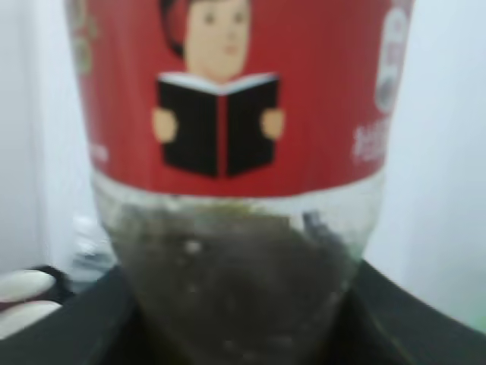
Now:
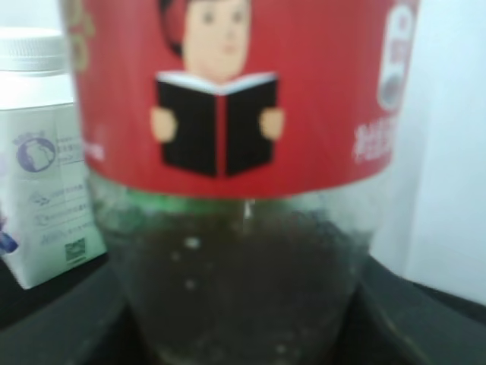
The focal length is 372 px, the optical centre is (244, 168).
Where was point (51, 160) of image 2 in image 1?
out of view
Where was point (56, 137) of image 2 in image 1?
out of view
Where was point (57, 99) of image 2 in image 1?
out of view
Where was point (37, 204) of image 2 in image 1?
out of view
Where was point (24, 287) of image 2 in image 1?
out of view
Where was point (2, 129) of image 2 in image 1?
out of view
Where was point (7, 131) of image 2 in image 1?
out of view
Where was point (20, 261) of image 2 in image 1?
out of view
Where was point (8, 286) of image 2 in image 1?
out of view
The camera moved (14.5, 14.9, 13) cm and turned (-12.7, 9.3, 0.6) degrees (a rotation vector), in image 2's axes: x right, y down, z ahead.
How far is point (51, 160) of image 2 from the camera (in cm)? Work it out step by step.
In image 1: out of view, so can't triangulate
Depth by eye ~ 18.9 cm
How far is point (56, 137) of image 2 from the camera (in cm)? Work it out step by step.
In image 1: out of view, so can't triangulate
Depth by eye ~ 18.6 cm
